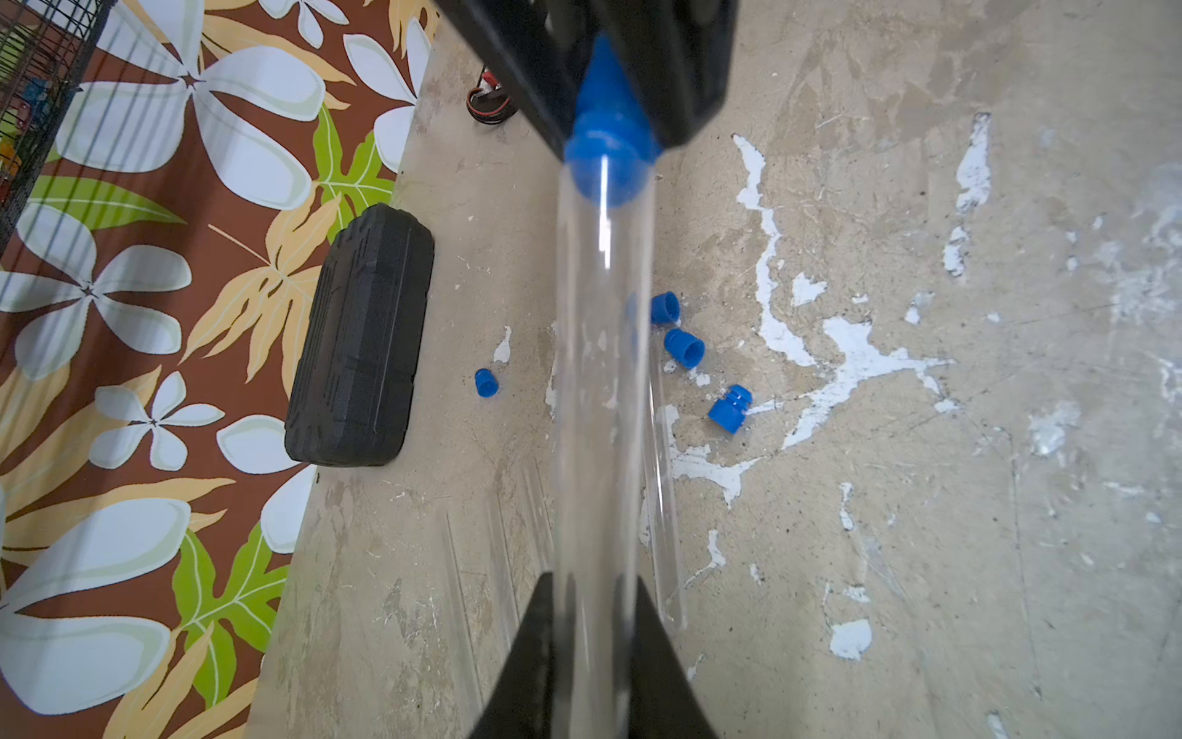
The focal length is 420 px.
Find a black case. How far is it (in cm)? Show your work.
Location: (359, 363)
Edge pixels: (338, 465), (390, 206)
Apparent size = √((390 − 338)² + (465 − 206)²) = 264 px
True size ≈ 24.0 cm
Depth = focal length × true size / apparent size = 420 × 24.0 / 264 = 38.2 cm
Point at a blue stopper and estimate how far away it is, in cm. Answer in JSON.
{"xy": [683, 345], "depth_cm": 22.4}
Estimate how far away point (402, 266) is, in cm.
41.8
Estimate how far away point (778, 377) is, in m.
0.203
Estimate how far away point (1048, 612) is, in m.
0.134
